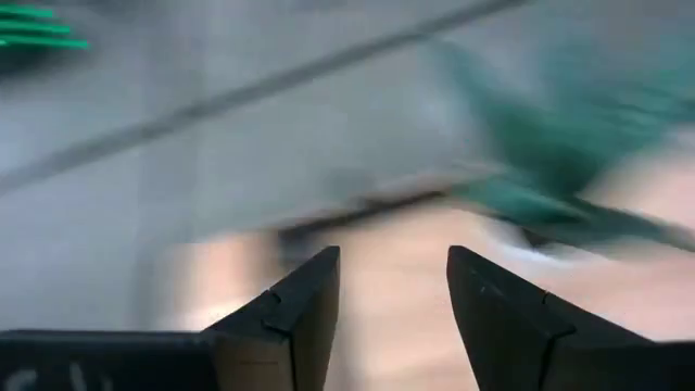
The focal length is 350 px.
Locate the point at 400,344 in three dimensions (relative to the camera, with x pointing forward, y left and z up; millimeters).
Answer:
(374, -53, -155)

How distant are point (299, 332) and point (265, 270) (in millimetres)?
417

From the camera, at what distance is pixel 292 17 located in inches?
82.86

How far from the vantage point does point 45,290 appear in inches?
69.38

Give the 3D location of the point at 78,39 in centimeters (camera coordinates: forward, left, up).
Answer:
(227.9, 178.3, 104.9)

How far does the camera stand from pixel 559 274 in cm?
35.8

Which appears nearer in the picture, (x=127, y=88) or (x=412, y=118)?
(x=412, y=118)

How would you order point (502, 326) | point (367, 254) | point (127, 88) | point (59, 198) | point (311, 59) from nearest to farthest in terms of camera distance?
point (502, 326) → point (367, 254) → point (311, 59) → point (59, 198) → point (127, 88)

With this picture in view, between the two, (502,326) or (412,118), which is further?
(412,118)

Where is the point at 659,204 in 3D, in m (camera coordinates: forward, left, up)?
(0.356, -0.316, -0.005)

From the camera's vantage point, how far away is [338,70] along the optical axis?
1.758 meters

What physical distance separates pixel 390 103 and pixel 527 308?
1545 mm

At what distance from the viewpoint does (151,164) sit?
75.61 inches

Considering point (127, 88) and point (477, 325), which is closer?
point (477, 325)

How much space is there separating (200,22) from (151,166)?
1.162 metres

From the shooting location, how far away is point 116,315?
61.16 inches

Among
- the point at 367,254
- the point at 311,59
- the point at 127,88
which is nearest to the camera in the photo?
the point at 367,254

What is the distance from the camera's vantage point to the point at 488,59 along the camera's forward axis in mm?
1378

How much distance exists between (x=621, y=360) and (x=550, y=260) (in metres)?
0.374

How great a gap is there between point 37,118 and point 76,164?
2.459ft

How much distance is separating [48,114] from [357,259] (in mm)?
3060

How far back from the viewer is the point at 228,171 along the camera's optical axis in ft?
5.612

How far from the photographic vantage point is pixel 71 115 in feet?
7.845
